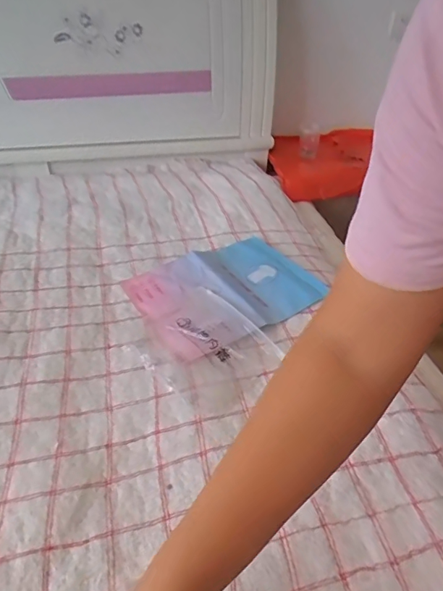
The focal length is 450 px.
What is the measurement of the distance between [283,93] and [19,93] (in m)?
0.74

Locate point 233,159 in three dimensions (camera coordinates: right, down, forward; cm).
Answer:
(3.8, -42.7, 142.6)

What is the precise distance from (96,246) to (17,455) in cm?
53.0

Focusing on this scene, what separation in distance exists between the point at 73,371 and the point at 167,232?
470 mm

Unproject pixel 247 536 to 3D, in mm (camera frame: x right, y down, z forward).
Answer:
(16, 153, 288)

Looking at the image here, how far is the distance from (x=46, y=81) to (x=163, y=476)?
3.173 ft

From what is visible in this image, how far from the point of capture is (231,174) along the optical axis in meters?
1.34

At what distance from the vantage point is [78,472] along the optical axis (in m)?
0.59

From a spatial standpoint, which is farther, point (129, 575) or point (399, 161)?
point (129, 575)

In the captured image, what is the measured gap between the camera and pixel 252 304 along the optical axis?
0.86 m

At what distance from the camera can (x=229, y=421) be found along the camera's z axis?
0.66m

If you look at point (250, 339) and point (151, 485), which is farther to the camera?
point (250, 339)

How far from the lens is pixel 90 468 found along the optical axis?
1.980 feet

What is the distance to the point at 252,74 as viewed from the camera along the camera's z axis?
4.404 feet

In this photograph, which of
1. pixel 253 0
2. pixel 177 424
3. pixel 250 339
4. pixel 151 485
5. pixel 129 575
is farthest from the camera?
pixel 253 0

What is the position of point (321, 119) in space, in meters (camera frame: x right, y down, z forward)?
(0.323, -0.565, 1.460)

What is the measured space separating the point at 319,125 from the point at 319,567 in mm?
1288

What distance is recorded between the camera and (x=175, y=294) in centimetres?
88.3

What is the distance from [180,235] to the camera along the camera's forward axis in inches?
42.83

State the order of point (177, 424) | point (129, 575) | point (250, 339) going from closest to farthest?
point (129, 575) → point (177, 424) → point (250, 339)

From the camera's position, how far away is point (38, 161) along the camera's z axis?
47.92 inches

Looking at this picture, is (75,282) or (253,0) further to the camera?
(253,0)

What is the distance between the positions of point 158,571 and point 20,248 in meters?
0.86
